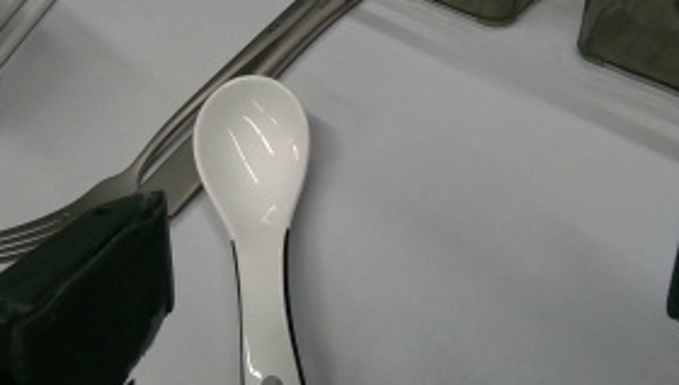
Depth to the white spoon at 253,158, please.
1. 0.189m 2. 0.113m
1
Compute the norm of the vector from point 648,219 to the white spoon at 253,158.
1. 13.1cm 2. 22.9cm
1
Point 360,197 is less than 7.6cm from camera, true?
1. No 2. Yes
1
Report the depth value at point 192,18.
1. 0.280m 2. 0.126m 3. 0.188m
1
